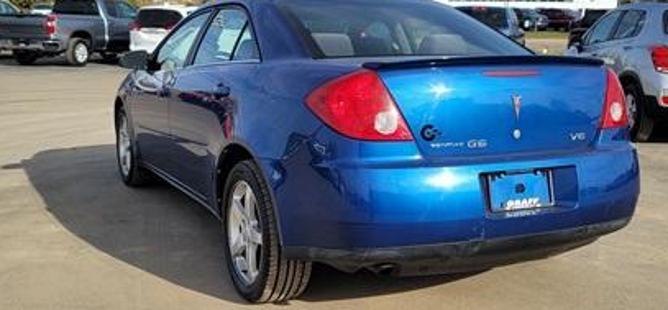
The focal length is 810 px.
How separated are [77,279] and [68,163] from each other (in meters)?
3.54

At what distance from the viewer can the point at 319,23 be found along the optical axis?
4.20m

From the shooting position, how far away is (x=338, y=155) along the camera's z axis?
3.28 meters

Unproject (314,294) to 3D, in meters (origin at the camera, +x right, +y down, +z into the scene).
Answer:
(-0.10, 0.71, 4.09)

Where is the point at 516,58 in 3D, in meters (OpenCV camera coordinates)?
(0.82, -0.44, 3.62)

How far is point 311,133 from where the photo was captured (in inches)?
134

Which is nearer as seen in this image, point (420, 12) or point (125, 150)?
point (420, 12)

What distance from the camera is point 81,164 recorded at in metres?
7.57

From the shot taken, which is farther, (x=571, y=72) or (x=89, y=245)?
(x=89, y=245)

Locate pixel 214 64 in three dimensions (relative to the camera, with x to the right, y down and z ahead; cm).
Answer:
(-69, -52, 466)

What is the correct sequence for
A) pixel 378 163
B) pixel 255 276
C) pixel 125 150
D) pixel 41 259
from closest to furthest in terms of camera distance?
1. pixel 378 163
2. pixel 255 276
3. pixel 41 259
4. pixel 125 150

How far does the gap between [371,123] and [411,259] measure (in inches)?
23.4

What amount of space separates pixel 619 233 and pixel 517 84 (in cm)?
218

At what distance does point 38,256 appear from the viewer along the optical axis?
15.4 feet

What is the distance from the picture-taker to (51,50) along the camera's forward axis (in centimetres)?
2180

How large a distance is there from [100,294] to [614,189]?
101 inches

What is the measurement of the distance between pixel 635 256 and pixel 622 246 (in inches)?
7.7

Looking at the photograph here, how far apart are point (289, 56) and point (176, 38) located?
2.00m

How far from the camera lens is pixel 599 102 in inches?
147

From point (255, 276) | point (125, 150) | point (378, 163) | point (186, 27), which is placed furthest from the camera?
point (125, 150)

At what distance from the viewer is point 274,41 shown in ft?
13.4

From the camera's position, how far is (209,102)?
4439 millimetres

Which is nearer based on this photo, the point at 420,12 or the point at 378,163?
the point at 378,163
